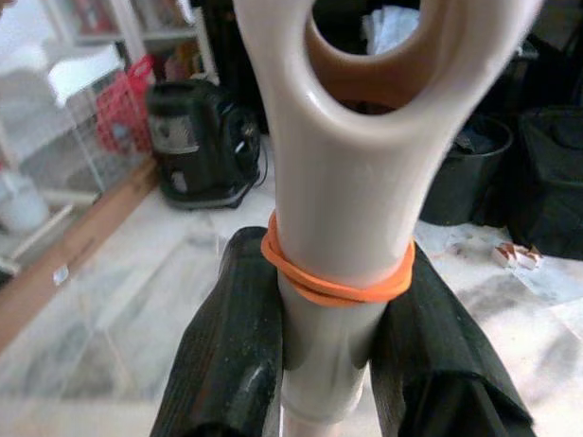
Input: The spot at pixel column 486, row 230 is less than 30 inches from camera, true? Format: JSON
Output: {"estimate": false}
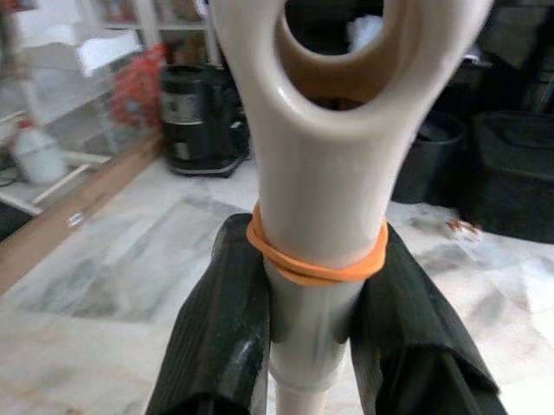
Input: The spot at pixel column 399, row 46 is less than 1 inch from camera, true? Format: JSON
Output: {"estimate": false}
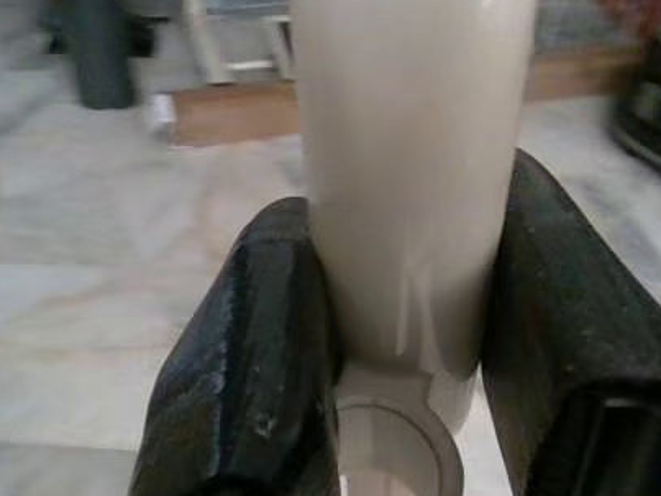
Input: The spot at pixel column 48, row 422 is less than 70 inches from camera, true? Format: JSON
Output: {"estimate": true}
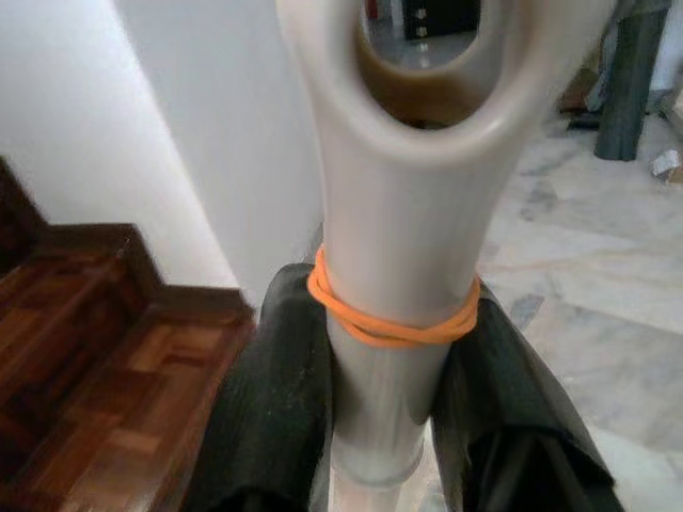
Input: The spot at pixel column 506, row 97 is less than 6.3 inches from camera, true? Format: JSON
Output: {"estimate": true}
